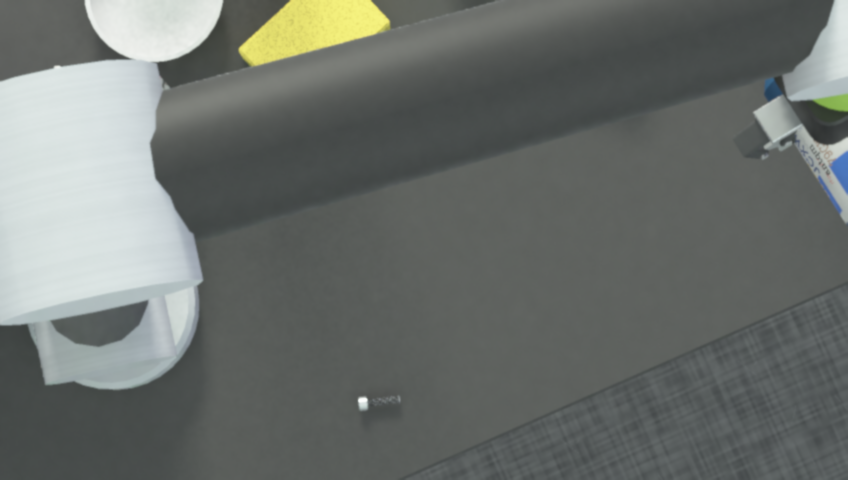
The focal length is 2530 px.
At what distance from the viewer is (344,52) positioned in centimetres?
108.4

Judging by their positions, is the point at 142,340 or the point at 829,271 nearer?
the point at 142,340

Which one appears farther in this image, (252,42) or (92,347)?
(252,42)

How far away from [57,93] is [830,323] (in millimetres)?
1451

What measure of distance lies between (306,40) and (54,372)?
28.7 cm

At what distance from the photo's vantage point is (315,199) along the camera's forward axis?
108.0 cm

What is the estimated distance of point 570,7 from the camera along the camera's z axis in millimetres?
1105

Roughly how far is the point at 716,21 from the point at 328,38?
62.3 cm

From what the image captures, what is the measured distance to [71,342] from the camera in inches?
62.69

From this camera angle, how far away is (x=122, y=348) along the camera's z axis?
1.591m

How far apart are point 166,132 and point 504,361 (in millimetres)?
706

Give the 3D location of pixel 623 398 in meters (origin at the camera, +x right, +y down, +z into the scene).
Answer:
(0.187, 0.148, 2.368)

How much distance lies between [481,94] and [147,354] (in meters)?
0.568

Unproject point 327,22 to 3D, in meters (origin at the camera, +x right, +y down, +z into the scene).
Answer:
(-0.065, -0.147, 1.707)

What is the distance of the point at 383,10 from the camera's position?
1.742m

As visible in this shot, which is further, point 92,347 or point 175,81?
point 175,81

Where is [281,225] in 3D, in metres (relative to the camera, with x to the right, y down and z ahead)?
(-0.098, -0.010, 1.732)

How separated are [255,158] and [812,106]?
1.228 feet

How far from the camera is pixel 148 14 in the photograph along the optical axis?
1.740 m

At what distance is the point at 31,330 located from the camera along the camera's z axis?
5.567ft

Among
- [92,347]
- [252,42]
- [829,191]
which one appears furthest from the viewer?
[252,42]

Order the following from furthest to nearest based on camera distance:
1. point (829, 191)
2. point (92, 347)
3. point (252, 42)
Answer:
point (252, 42) > point (92, 347) > point (829, 191)

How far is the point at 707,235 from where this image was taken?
1.727 metres
